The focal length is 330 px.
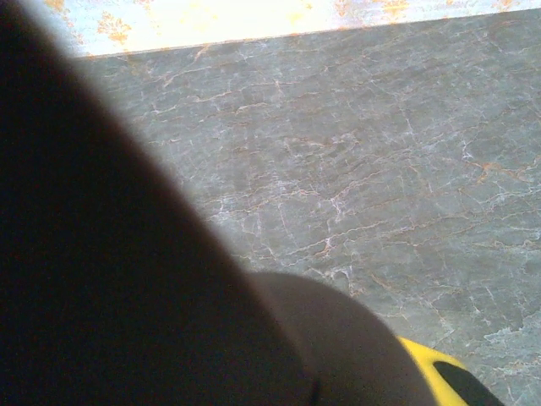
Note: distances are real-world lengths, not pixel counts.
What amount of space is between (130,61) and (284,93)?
28.1 cm

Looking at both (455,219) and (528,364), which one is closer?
(528,364)

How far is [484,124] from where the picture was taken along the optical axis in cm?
34.8

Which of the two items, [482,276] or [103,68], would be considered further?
[103,68]

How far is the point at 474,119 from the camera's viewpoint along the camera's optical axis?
1.160ft

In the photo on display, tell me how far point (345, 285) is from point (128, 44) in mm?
518

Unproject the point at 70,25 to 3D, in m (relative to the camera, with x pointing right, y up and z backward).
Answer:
(-0.328, 0.281, -0.527)

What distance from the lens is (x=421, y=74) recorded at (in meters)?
0.404

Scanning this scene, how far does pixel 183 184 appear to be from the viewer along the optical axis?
1.217 feet

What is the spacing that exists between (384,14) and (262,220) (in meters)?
0.354

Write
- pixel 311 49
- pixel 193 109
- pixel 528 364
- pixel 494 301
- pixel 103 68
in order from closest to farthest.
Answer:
pixel 528 364
pixel 494 301
pixel 193 109
pixel 311 49
pixel 103 68

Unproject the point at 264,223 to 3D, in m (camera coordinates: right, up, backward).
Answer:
(-0.010, -0.023, -0.327)

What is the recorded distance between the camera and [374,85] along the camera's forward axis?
0.407 metres

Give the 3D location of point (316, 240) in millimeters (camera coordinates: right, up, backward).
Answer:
(40, -38, -308)

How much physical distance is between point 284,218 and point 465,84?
27.0cm

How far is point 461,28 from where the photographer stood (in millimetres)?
439

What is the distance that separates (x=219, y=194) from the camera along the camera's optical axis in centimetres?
35.6

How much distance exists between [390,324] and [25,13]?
0.677 metres

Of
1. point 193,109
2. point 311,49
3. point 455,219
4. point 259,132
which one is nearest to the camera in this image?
point 455,219

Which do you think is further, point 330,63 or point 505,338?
point 330,63

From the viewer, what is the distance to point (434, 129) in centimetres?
35.5

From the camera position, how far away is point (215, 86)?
18.03 inches

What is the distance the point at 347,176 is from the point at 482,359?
7.48 inches
